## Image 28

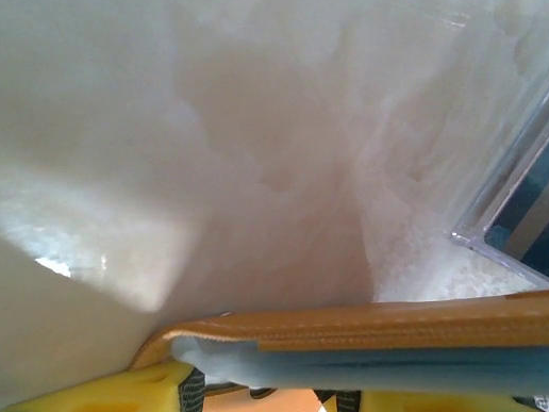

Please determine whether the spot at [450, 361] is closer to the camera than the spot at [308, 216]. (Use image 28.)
Yes

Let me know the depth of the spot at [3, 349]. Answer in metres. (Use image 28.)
0.058 m

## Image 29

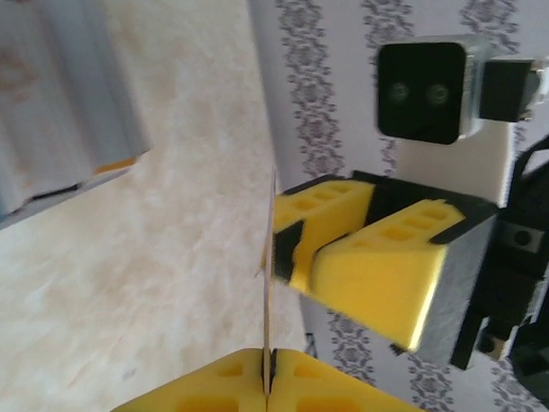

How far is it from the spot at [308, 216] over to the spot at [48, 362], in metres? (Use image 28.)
0.056 m

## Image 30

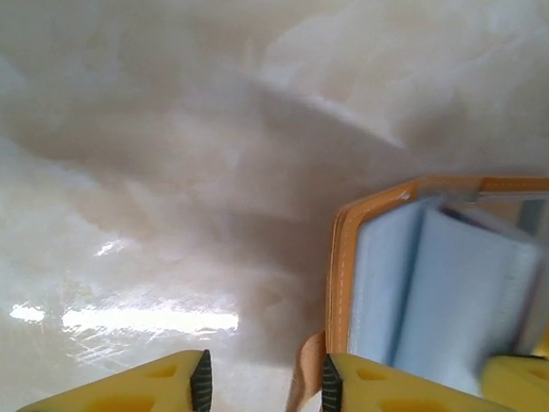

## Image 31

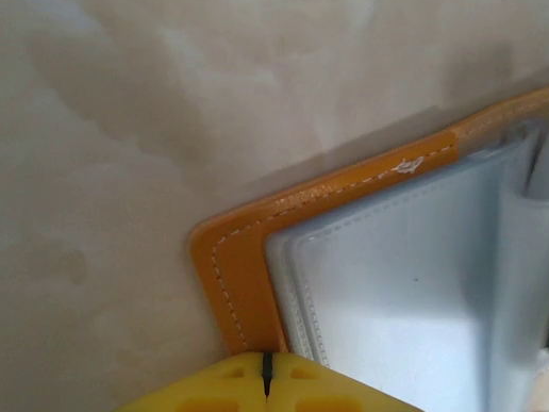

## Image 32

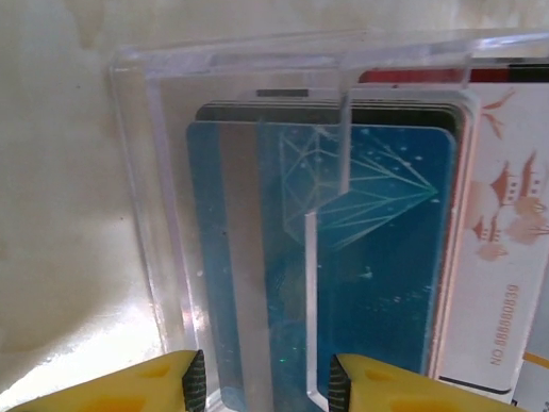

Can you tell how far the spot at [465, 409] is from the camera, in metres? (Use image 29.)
0.724 m

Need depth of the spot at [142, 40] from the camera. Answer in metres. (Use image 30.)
0.122 m

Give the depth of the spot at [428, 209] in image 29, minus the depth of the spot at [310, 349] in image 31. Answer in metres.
0.065 m

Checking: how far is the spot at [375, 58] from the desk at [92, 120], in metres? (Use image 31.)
0.051 m

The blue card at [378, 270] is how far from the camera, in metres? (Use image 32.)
0.088 m

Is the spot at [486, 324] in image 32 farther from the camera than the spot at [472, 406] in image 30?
Yes

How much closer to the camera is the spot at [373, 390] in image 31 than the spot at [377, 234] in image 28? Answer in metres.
0.051 m

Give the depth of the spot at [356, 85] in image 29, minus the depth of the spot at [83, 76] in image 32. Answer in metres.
0.594 m

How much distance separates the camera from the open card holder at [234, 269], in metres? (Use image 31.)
0.079 m

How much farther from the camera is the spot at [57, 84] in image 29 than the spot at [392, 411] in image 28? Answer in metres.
0.135 m

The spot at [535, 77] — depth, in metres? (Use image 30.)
0.177 m

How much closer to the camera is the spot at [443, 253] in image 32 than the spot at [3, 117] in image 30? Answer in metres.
0.030 m

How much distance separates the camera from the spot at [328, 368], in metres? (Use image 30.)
0.086 m

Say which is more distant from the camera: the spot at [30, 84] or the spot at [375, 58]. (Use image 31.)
The spot at [375, 58]

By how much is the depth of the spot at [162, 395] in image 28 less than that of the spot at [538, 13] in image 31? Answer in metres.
0.022 m

